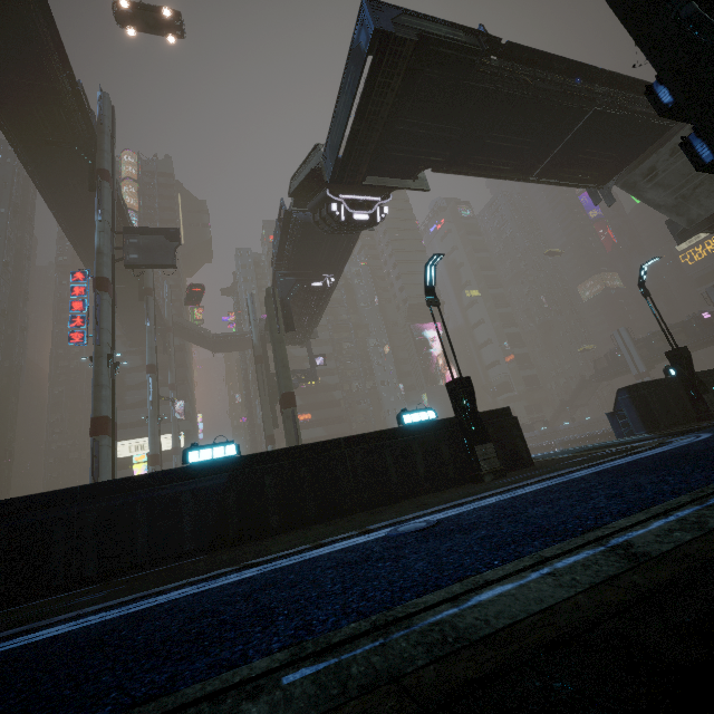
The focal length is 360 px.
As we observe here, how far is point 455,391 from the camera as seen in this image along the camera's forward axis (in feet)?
34.8

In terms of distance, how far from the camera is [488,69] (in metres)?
13.7

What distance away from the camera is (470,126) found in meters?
15.7

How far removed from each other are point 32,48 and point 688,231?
4254cm

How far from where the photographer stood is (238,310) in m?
68.4

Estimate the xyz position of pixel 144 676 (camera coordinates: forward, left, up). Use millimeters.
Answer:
(2162, 1287, -1936)

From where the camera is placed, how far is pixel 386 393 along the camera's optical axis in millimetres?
71500

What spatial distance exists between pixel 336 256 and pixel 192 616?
2631 cm

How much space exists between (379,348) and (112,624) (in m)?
71.7

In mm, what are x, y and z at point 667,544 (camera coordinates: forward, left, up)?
(2393, -2082, -1260)

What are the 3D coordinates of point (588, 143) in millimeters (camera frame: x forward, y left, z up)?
(18156, -11773, 10865)

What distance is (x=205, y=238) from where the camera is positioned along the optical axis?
2975 inches

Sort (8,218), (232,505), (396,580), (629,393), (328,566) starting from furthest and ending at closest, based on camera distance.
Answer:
(8,218), (629,393), (232,505), (328,566), (396,580)

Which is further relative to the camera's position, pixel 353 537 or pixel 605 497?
pixel 353 537

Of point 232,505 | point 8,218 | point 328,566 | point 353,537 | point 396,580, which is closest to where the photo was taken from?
point 396,580

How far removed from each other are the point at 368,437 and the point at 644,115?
20703 mm

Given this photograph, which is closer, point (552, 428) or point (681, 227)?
point (681, 227)

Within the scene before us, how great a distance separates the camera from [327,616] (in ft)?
8.05

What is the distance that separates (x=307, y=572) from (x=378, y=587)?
140cm

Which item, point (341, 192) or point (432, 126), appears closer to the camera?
point (432, 126)

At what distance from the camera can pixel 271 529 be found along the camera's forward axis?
838 cm

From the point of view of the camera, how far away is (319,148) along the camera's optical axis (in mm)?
17016

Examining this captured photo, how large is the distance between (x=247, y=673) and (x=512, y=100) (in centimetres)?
1938
